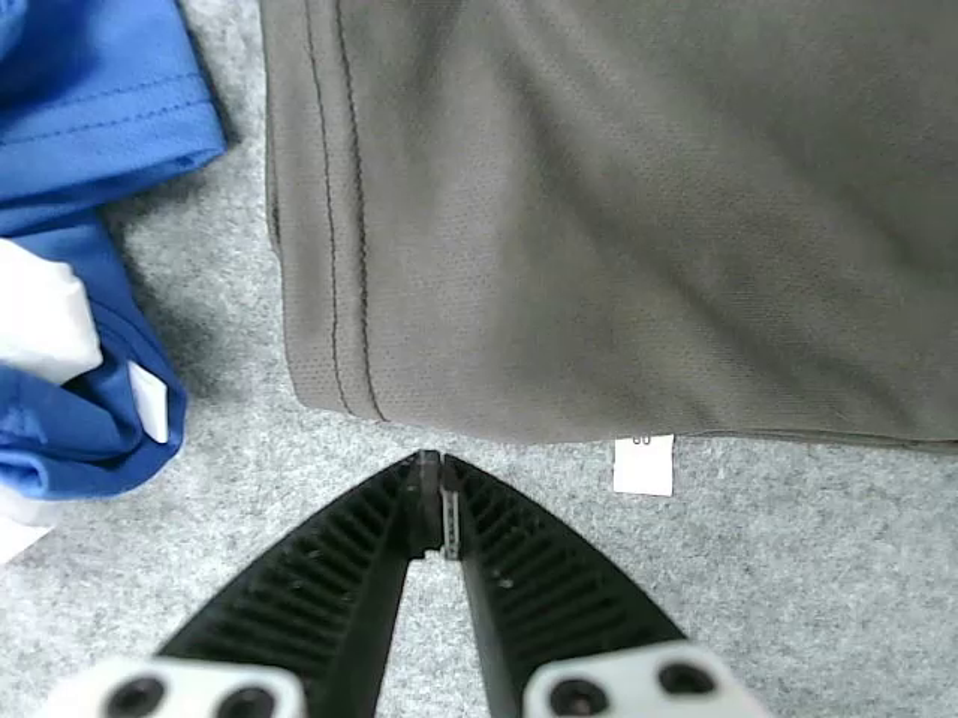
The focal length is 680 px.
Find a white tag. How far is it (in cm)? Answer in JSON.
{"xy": [644, 465], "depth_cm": 18.3}
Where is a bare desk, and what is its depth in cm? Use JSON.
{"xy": [838, 600], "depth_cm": 19.5}
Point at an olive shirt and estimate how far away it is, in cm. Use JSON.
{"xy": [629, 225], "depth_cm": 16.2}
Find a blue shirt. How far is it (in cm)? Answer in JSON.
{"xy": [90, 121], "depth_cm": 14.5}
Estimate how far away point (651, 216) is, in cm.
16.1
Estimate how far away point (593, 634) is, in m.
0.084
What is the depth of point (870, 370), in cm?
17.3
